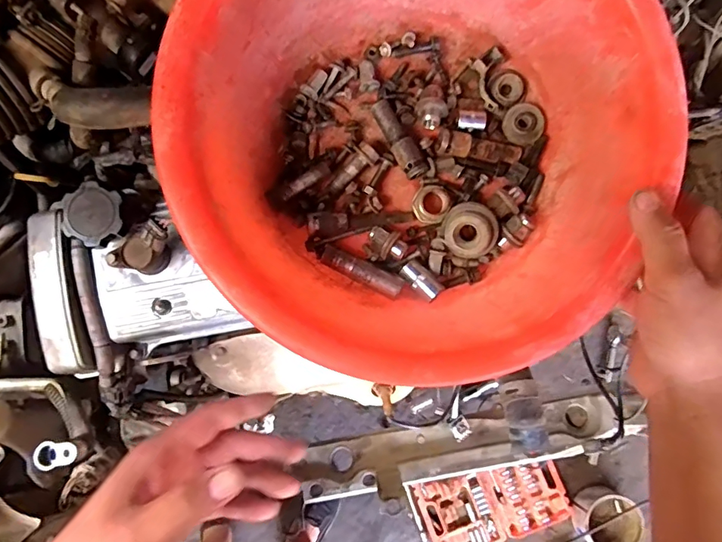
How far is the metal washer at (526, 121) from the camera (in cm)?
43.6
